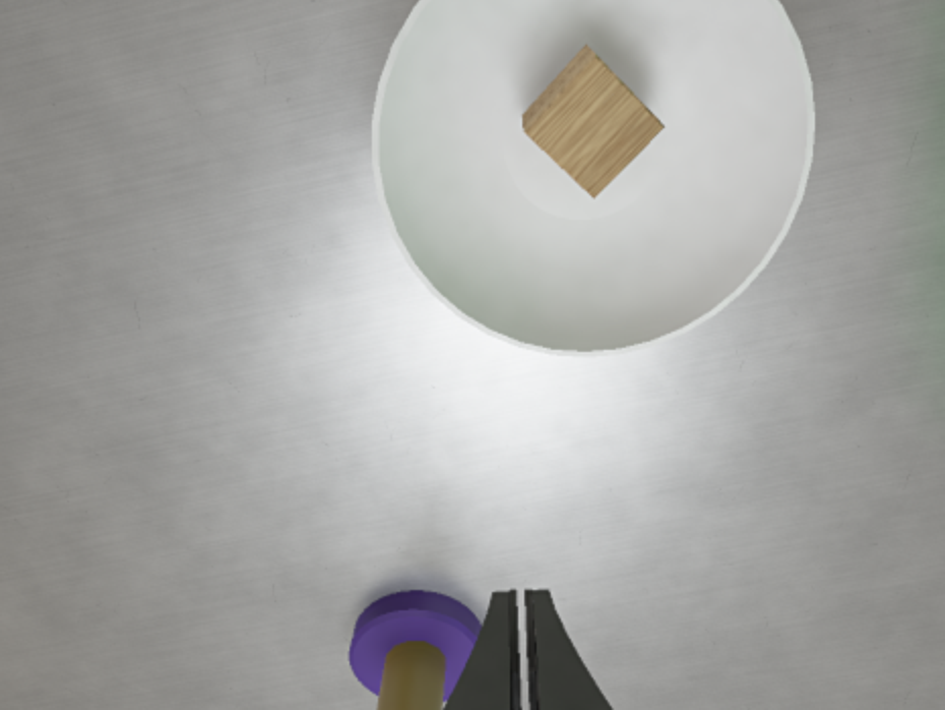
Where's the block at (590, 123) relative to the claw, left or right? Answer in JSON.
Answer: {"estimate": "right"}
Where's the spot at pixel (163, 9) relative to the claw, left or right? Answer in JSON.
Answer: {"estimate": "left"}
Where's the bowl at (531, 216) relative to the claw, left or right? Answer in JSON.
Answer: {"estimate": "right"}
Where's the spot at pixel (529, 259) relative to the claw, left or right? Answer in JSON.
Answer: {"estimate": "right"}
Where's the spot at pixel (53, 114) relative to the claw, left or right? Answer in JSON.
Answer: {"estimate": "left"}
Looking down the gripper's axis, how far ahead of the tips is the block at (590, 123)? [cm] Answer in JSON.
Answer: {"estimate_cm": 24.1}
